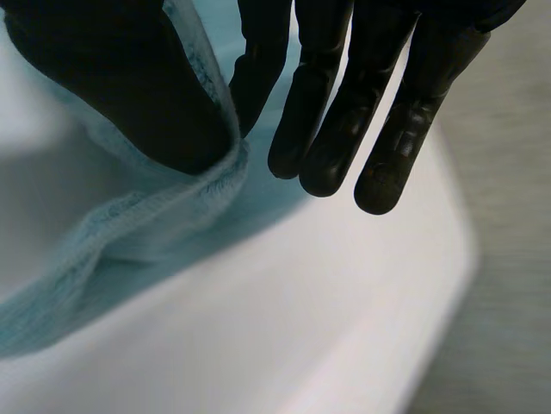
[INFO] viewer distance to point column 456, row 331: 71.6 centimetres
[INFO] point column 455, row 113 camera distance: 57.8 centimetres
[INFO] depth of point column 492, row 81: 52.8 centimetres
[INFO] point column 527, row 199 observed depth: 55.3 centimetres
